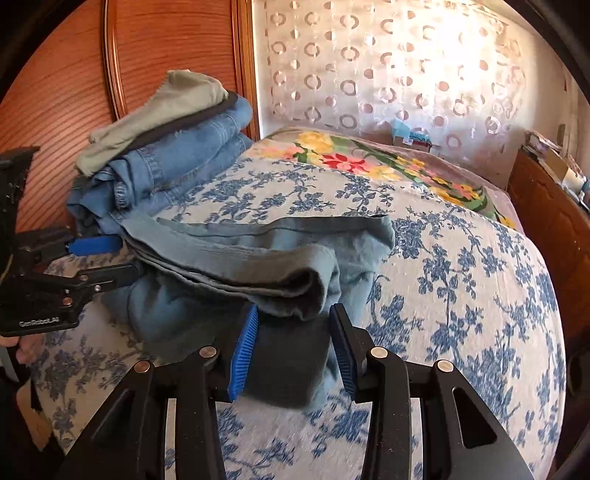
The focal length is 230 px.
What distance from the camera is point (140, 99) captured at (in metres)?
0.541

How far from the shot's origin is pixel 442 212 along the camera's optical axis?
0.251 meters

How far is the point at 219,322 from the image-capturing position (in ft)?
0.448

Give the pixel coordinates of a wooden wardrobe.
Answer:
(73, 74)

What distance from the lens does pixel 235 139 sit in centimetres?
31.9

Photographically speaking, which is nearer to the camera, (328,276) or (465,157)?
(328,276)

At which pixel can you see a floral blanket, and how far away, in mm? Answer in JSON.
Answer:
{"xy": [368, 163], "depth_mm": 982}

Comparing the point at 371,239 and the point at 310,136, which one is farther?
the point at 310,136

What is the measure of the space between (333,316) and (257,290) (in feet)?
0.147

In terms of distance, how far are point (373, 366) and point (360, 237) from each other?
126 mm

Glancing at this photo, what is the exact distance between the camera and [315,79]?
1.508 meters

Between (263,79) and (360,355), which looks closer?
(360,355)

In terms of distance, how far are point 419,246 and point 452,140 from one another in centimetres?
185.8

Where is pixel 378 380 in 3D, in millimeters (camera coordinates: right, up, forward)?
(29, -44, 66)

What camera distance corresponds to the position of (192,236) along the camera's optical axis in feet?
0.708

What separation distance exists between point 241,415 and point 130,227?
16.9 cm

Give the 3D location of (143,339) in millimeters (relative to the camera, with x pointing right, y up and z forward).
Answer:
(-115, -67, 138)

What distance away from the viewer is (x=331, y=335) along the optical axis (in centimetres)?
10.6

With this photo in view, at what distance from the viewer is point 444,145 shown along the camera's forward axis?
1406mm
